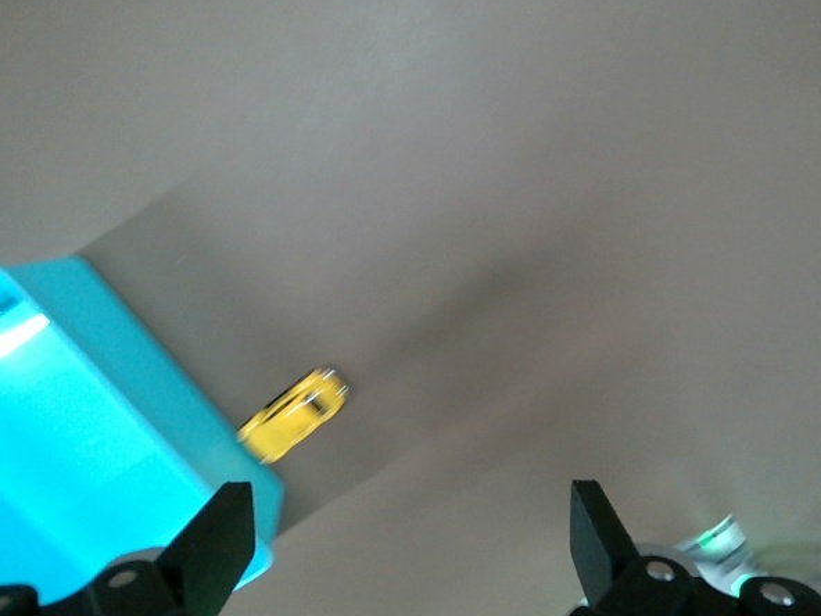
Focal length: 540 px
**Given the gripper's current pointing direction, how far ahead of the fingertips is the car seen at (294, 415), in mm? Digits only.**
341

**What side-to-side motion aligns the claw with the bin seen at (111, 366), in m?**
0.252 to the left

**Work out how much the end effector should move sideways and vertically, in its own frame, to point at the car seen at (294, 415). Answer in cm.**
13.7 to the left / 8.9 down

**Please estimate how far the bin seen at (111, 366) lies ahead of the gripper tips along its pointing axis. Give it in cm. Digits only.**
24.9

